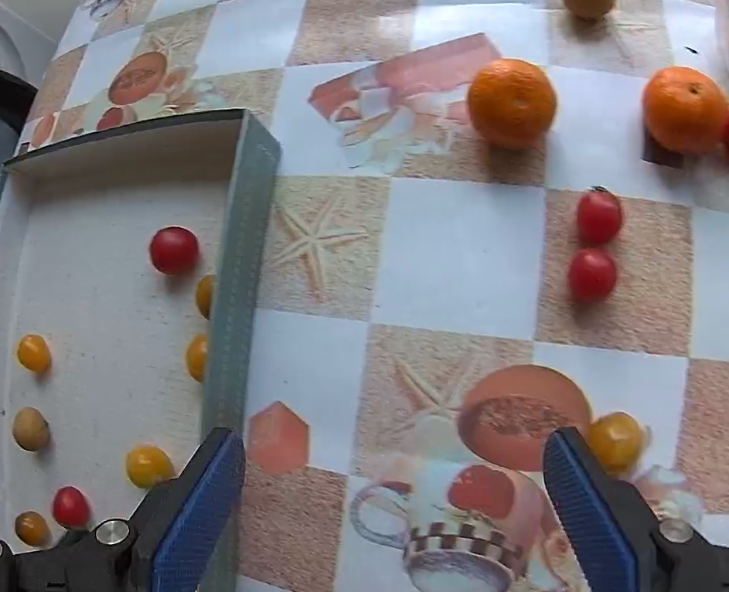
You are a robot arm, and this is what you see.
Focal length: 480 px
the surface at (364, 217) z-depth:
20.7 centimeters
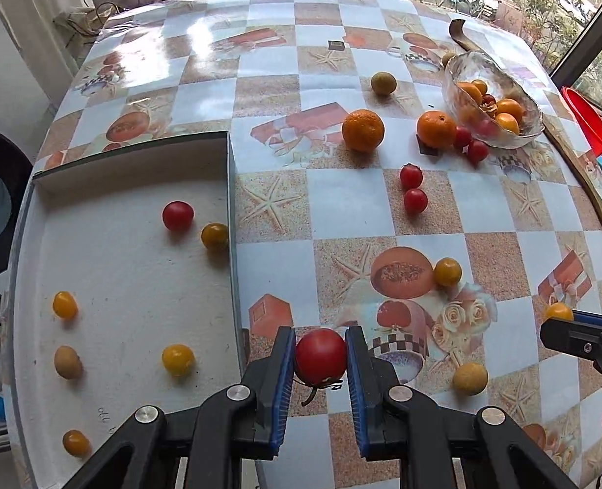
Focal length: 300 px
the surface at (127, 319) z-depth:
20.0 centimeters
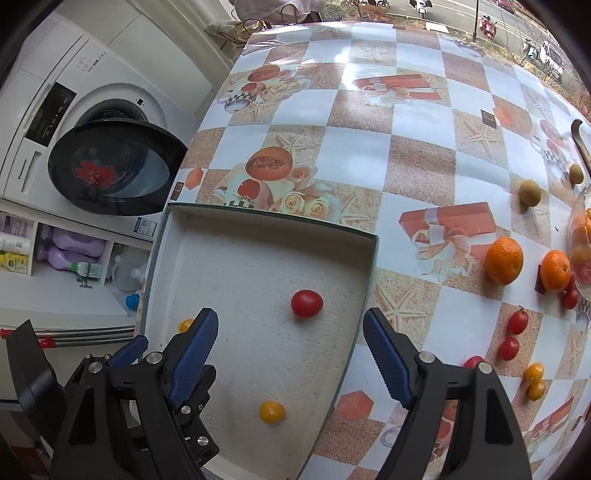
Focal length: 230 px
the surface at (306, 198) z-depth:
20.4 centimeters
